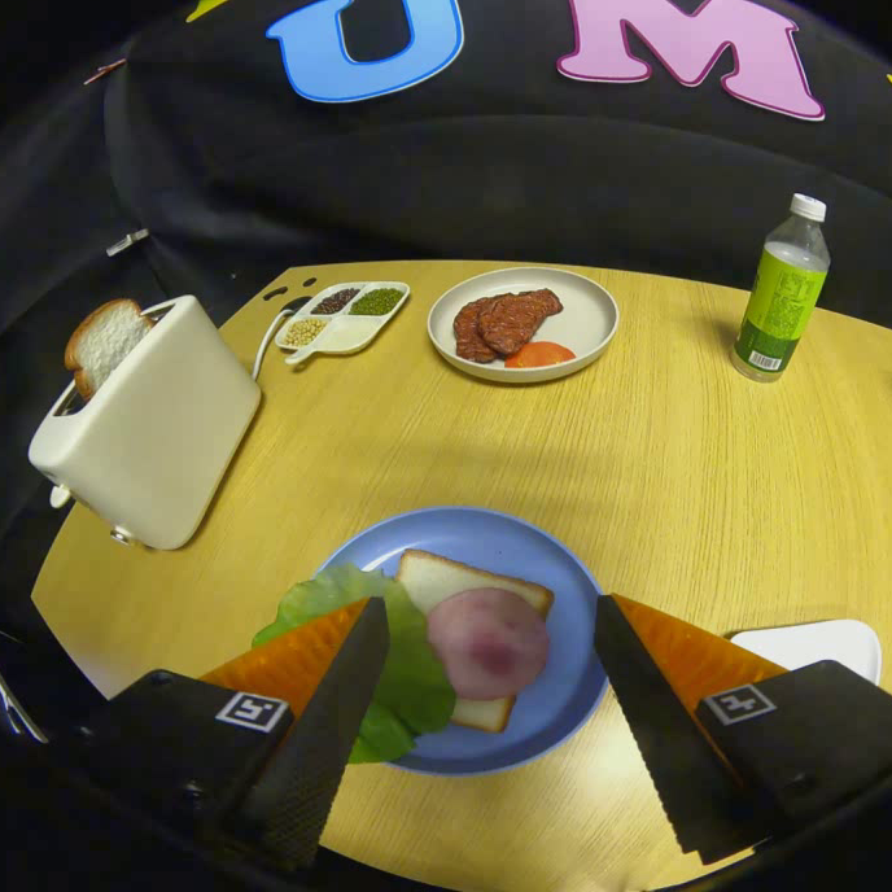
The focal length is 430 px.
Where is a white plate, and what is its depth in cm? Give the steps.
Position in the image: (578, 329)
Opposite edges: (428, 324), (617, 324)
Span in pixels = 617 − 428 = 189 px
Actual span ≈ 20.0 cm
Distance from the camera = focal length × actual span / span in pixels = 430 × 20.0 / 189 = 45.5 cm
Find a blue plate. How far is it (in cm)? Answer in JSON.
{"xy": [468, 533], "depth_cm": 27.7}
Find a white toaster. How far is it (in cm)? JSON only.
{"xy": [135, 446], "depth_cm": 23.8}
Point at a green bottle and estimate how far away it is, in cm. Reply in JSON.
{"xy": [791, 274], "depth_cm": 25.8}
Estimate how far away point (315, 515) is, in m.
0.315
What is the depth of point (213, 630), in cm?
24.9
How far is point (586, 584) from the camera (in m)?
0.236
